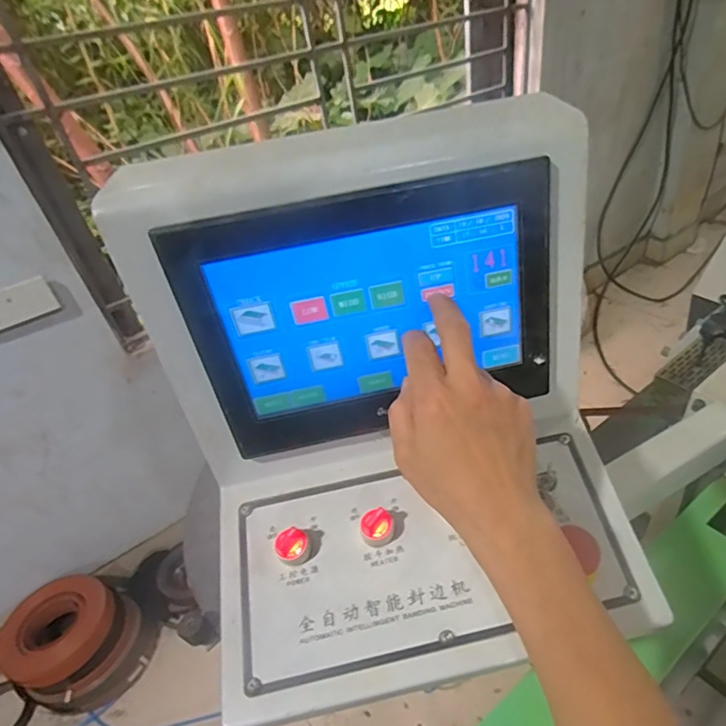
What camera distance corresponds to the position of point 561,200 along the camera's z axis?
14.57 inches

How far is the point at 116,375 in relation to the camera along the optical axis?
1522 millimetres

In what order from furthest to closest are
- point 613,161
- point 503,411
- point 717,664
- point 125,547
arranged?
point 613,161 > point 125,547 > point 717,664 > point 503,411

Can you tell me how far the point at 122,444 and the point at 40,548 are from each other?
0.377m

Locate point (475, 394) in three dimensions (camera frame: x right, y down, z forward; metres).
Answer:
(0.070, 0.021, 0.307)

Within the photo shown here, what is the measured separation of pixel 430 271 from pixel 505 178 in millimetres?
80

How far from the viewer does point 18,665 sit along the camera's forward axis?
4.668ft

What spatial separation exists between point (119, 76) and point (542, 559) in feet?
9.069

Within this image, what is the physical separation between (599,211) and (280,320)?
2.603m

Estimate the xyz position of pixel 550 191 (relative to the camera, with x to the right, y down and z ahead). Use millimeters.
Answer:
(134, -120, 361)

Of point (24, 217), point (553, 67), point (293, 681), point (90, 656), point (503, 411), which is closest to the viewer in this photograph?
point (503, 411)

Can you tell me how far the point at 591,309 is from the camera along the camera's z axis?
266.9 centimetres

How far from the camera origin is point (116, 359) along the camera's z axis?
1513 mm

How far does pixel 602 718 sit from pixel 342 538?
224mm

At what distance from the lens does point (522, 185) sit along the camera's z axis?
1.169 feet

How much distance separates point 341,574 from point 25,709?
161.9cm

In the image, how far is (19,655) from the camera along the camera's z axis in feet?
4.714

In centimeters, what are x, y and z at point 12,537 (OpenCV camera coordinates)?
(-96.8, 49.5, 148.3)

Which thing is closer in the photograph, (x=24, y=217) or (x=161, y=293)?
(x=161, y=293)

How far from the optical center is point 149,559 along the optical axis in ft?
5.876

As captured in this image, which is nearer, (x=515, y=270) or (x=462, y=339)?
(x=462, y=339)

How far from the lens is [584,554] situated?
340mm

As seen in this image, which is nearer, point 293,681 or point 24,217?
point 293,681
